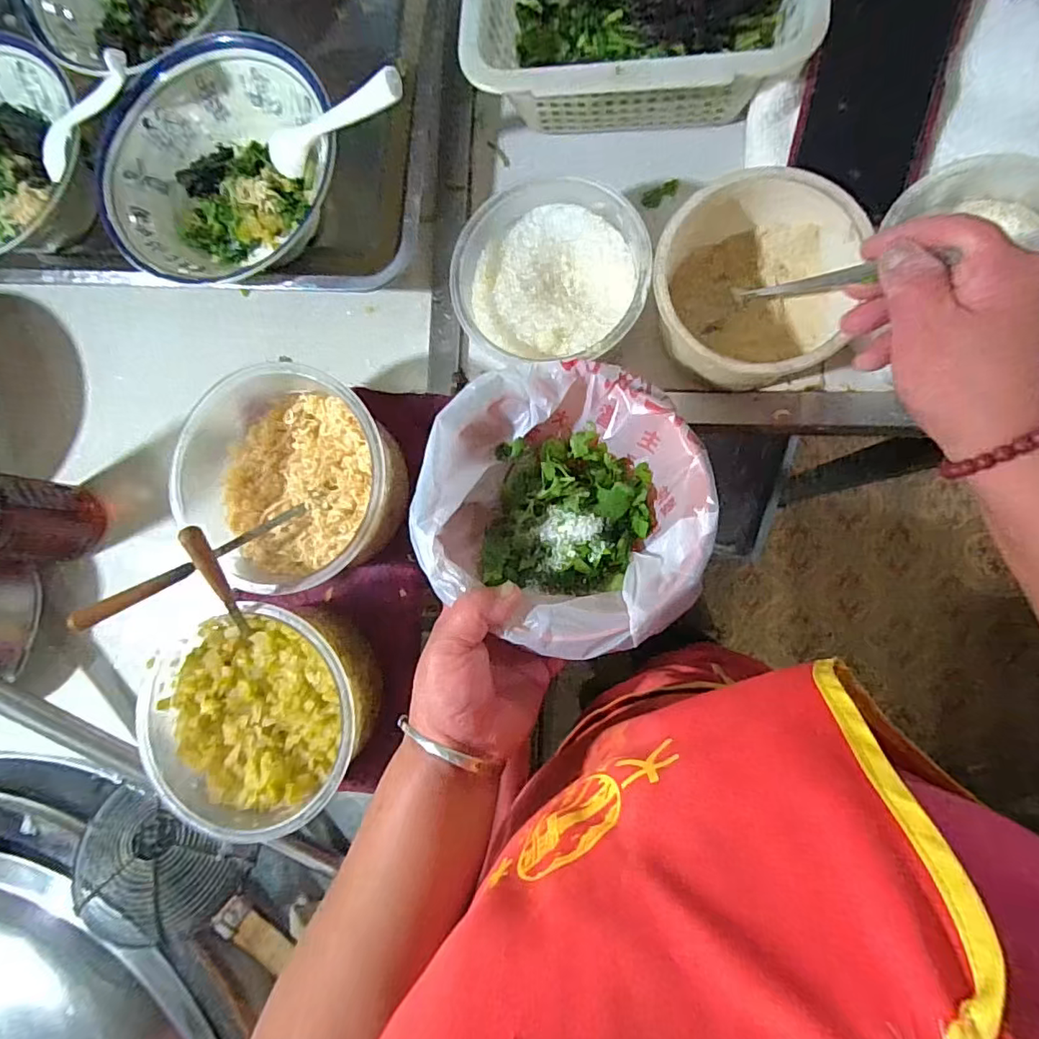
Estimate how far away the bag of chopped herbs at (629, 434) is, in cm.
36.8
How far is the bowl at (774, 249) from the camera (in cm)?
38.6
